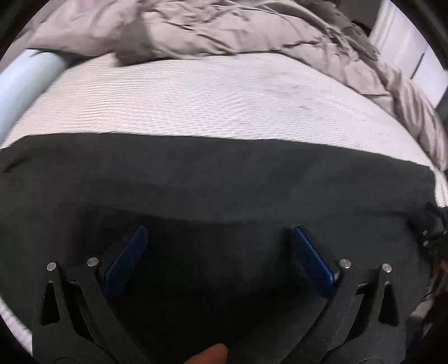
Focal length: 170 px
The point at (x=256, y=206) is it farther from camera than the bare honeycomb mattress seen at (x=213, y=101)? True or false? False.
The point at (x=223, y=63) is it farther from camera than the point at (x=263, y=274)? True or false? True.
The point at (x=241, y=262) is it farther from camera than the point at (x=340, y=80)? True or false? False.
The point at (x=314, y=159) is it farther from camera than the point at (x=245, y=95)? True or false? False.
